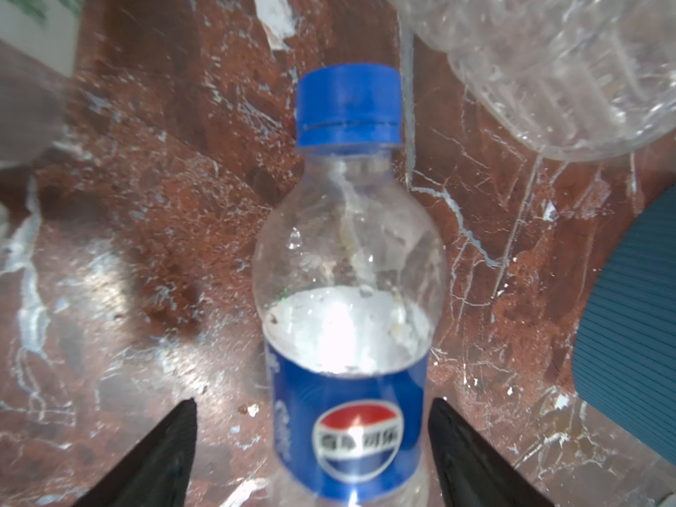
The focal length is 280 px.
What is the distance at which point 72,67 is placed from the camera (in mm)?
71

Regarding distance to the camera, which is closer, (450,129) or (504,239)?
(450,129)

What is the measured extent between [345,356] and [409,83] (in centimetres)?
10.3

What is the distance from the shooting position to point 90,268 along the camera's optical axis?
0.284 feet

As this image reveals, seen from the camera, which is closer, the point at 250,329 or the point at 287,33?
the point at 287,33

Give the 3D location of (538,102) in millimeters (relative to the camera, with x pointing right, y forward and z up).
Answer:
(66, 102, 47)

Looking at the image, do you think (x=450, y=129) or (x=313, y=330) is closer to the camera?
(x=313, y=330)

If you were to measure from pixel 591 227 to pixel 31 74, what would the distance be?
0.284m

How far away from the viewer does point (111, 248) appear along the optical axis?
3.45 inches

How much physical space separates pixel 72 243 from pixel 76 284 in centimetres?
1.3

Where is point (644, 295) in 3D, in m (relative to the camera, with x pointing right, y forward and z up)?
(0.195, 0.203, -0.025)

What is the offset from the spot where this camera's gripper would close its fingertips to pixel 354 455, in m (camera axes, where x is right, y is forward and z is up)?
(0.014, -0.014, -0.003)

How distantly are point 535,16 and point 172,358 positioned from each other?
153mm

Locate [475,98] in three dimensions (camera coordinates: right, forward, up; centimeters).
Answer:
(6.1, 13.4, 6.5)

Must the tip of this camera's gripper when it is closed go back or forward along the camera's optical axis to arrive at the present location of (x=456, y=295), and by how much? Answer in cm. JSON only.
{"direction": "forward", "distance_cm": 7.1}

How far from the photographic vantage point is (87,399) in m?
0.097

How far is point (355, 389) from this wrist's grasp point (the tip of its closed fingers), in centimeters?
2.9

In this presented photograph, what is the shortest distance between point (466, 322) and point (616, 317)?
119 mm

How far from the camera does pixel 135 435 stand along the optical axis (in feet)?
0.357

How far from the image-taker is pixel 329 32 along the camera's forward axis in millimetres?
100

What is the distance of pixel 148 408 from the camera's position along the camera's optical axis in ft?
0.354

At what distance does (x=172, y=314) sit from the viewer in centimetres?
10.2

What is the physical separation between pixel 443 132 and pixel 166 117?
4.41 inches

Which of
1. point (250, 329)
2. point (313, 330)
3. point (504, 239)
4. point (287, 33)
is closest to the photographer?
point (313, 330)

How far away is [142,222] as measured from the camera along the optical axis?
0.090m

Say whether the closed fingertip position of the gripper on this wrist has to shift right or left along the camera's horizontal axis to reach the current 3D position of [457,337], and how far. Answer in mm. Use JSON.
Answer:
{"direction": "right", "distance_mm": 79}

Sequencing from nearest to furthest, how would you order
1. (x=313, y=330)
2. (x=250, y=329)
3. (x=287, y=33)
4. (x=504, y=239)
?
1. (x=313, y=330)
2. (x=287, y=33)
3. (x=250, y=329)
4. (x=504, y=239)
